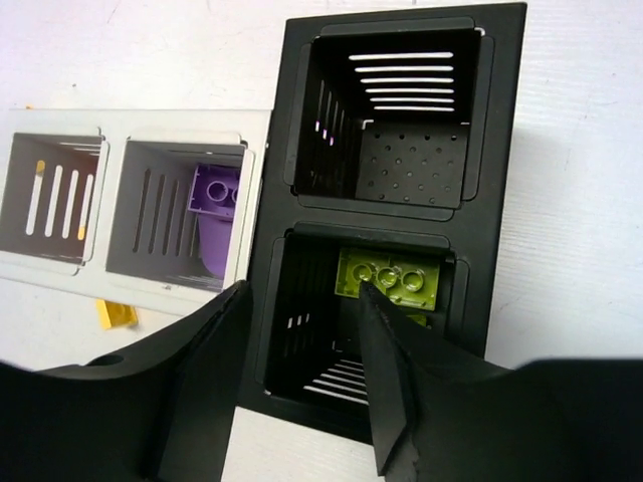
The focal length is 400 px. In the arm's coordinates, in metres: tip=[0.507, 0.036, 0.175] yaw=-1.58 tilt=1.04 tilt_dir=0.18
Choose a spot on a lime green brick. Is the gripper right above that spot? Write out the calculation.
Lime green brick: at (392, 278)
Where the gripper would land: (378, 293)
Error right in the picture ≈ 0.017 m
Error up in the picture ≈ 0.009 m
Picture right, in the arm's axes = (cos(yaw), sin(yaw)) = (cos(-1.58), sin(-1.58)) = (-0.009, -1.000)
Picture up, in the arm's axes = (-sin(yaw), cos(yaw)) = (1.000, -0.009)
Move = error right × picture right + error up × picture up = 0.017 × (-0.009, -1.000) + 0.009 × (1.000, -0.009) = (0.009, -0.017) m
Target = tip + move = (0.507, 0.036) + (0.009, -0.017) = (0.516, 0.019) m
Distance to move = √(0.009² + (-0.017)²) = 0.019 m
Lined up (within 0.02 m)? 0.019 < 0.02, so yes
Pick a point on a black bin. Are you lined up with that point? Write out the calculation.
Black bin: at (498, 201)
Where the gripper would land: (378, 293)
Error right in the picture ≈ 0.072 m
Error up in the picture ≈ 0.035 m
Picture right, in the arm's axes = (cos(yaw), sin(yaw)) = (cos(-1.58), sin(-1.58)) = (-0.009, -1.000)
Picture up, in the arm's axes = (-sin(yaw), cos(yaw)) = (1.000, -0.009)
Move = error right × picture right + error up × picture up = 0.072 × (-0.009, -1.000) + 0.035 × (1.000, -0.009) = (0.034, -0.072) m
Target = tip + move = (0.507, 0.036) + (0.034, -0.072) = (0.541, -0.036) m
Distance to move = √(0.034² + (-0.072)²) = 0.080 m
Lined up (within 0.02 m)? 0.080 ≥ 0.02, so no
